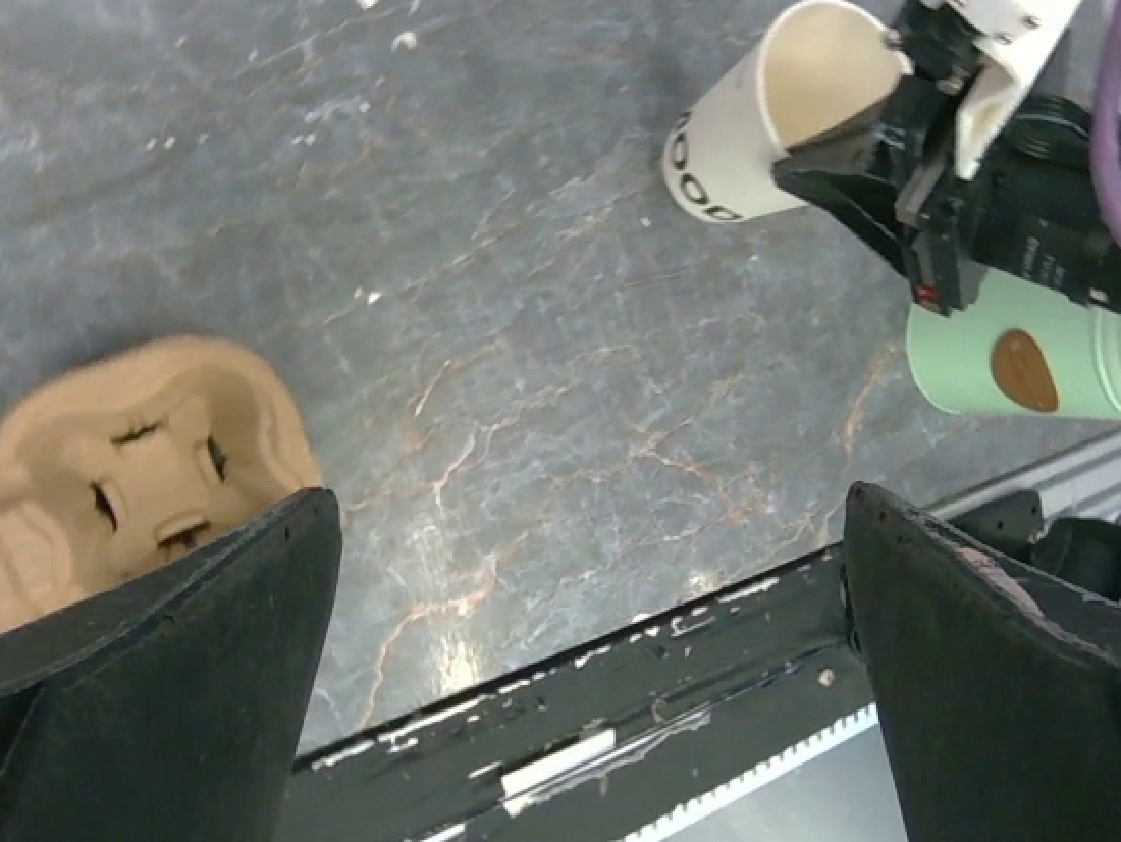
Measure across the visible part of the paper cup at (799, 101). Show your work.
True size: about 14.0 cm
Endpoints: (691, 213), (879, 21)
Size in the image = sqrt((879 - 691)^2 + (213 - 21)^2) = 269 px
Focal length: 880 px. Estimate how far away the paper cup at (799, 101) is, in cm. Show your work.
Distance = focal length * true size / size in the image = 880 * 14.0 / 269 = 45.8 cm
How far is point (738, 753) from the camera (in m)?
0.544
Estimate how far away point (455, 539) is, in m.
0.455
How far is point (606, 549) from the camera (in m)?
0.499
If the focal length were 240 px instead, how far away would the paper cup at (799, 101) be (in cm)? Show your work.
Distance = focal length * true size / size in the image = 240 * 14.0 / 269 = 12.5 cm
